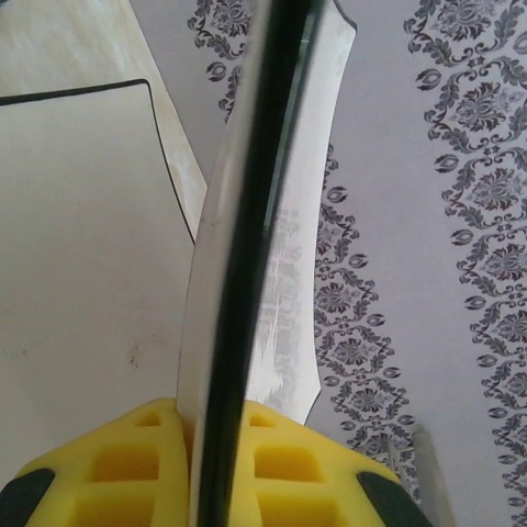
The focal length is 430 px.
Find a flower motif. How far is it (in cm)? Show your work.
Position in the image: (497, 191)
Opposite edges: (484, 174), (515, 201)
Size in the image = sqrt((515 - 484)**2 + (201 - 174)**2) = 41 px
Actual size ~ 2.9 cm
Distance from the camera = focal length * actual size / size in the image = 430 * 2.9 / 41 = 30.4 cm
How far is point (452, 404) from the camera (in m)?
0.392
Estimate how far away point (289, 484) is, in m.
0.060
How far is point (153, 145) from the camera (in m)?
0.295
